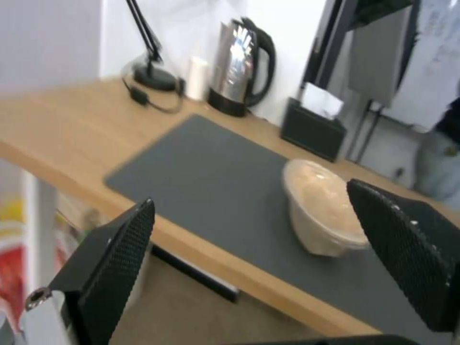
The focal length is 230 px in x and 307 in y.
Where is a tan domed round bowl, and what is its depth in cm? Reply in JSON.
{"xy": [321, 211], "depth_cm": 42.0}
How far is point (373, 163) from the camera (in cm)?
267.5
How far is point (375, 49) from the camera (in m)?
1.53
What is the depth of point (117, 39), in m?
0.91
